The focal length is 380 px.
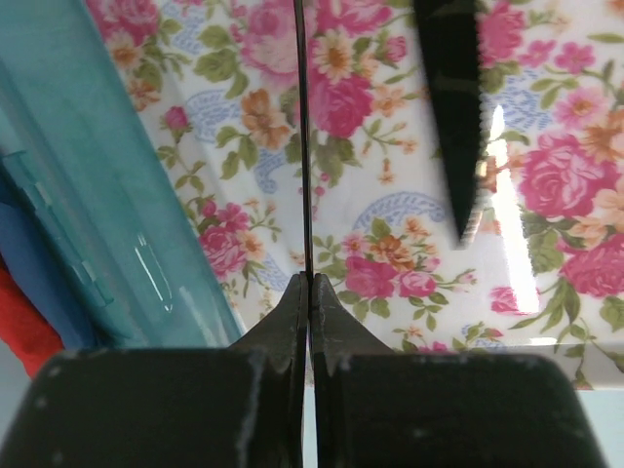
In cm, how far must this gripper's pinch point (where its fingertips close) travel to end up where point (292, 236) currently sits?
4.3

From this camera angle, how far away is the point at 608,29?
11.4cm

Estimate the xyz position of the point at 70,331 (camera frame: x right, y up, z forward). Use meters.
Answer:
(-0.170, -0.066, 0.263)

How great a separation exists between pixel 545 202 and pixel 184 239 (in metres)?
0.17

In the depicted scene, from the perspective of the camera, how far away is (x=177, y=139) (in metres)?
0.18

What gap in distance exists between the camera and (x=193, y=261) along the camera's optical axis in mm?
208

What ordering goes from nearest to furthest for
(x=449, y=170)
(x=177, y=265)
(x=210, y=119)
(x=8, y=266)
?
1. (x=449, y=170)
2. (x=210, y=119)
3. (x=177, y=265)
4. (x=8, y=266)

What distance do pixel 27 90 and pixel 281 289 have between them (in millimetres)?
168

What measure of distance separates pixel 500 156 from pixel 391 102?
0.04 meters

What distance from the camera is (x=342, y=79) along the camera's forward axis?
0.14 meters

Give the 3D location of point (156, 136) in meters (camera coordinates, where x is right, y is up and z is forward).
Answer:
(-0.076, 0.048, 0.181)

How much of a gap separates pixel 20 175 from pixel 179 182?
0.12 metres

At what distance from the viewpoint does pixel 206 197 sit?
0.625 ft

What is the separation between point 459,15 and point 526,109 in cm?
3.9

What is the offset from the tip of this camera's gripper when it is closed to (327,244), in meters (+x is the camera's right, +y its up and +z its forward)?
(0.008, 0.014, 0.034)

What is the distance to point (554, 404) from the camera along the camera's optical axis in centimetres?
3.1

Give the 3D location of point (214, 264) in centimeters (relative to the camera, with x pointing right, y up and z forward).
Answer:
(-5.4, -1.5, 20.4)

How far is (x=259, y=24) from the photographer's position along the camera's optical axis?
14.6 centimetres

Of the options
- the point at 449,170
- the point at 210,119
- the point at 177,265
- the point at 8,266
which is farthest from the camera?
the point at 8,266

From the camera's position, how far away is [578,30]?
0.381ft

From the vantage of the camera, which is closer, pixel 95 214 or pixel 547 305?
pixel 547 305

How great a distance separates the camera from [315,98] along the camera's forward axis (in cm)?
15.2

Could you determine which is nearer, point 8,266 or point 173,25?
point 173,25

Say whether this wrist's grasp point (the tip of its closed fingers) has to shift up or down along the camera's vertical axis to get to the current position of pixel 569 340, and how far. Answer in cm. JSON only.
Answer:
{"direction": "down", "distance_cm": 2.8}

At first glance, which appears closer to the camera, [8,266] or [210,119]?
[210,119]

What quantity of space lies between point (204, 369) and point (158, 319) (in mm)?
239

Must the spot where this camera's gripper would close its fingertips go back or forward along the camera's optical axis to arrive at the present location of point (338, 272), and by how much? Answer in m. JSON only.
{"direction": "forward", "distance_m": 0.039}
